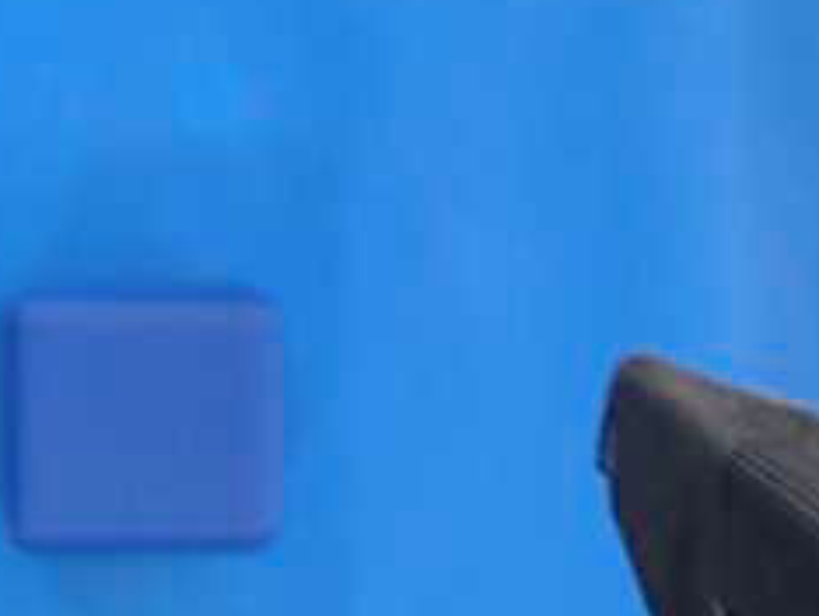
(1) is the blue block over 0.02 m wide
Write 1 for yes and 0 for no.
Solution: 1
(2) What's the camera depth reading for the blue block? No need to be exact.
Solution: 0.31 m
